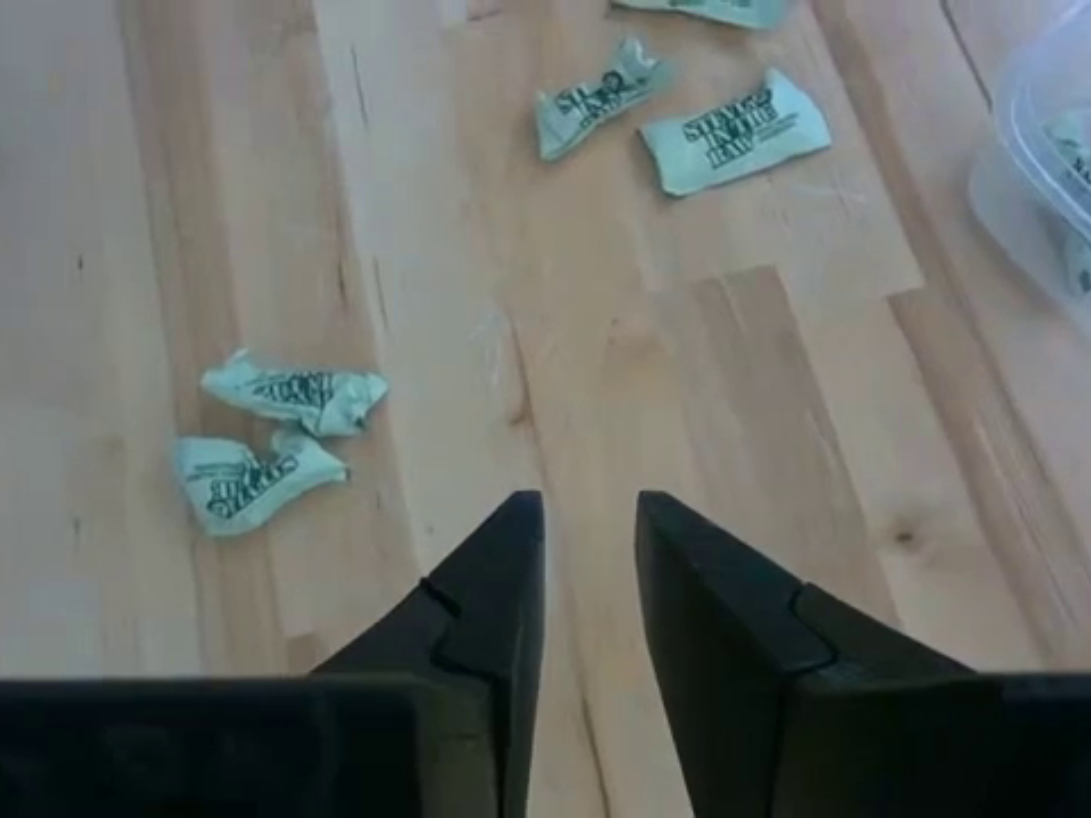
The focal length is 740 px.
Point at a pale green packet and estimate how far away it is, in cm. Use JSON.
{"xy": [762, 128], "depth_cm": 24.7}
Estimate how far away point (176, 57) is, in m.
0.280
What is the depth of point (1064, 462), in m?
0.219
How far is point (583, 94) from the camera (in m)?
0.250
